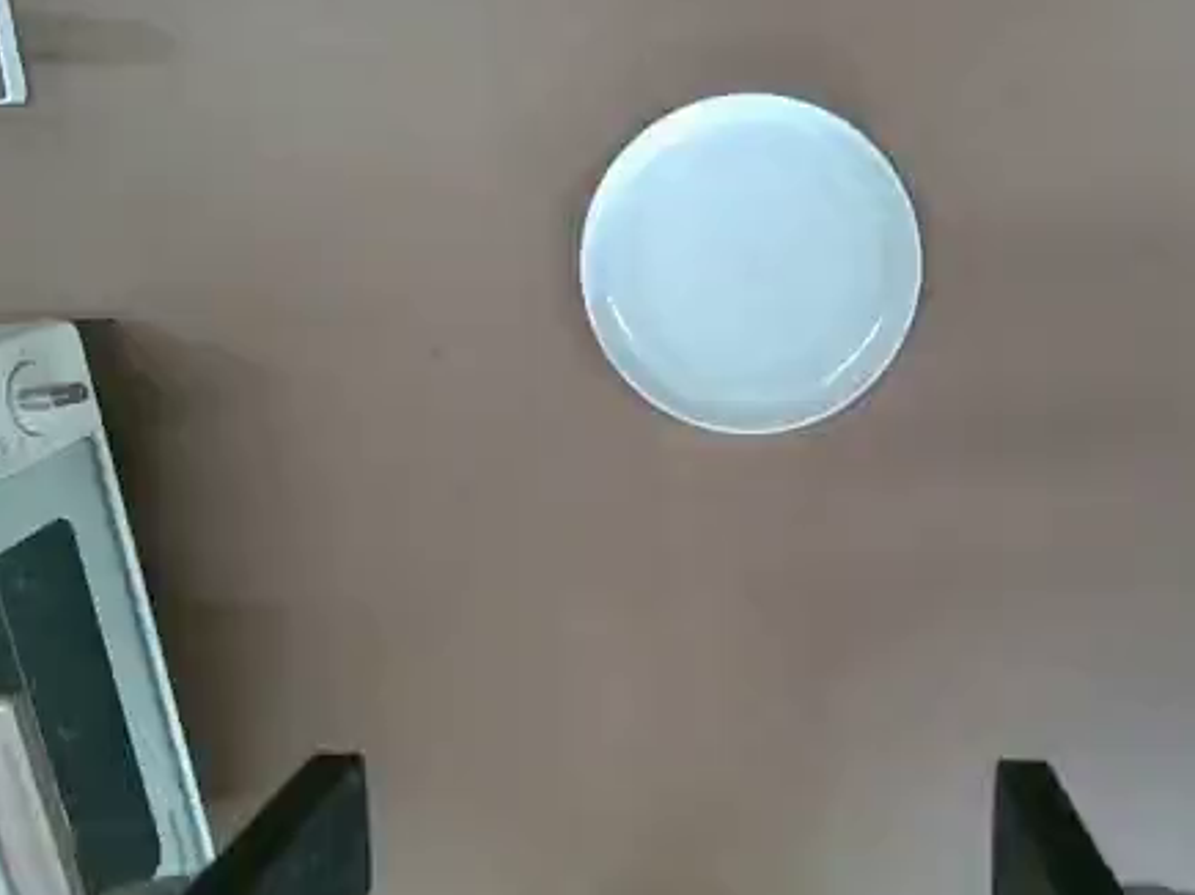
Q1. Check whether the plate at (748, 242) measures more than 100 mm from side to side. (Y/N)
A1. Y

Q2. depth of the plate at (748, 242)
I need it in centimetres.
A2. 58.3 cm

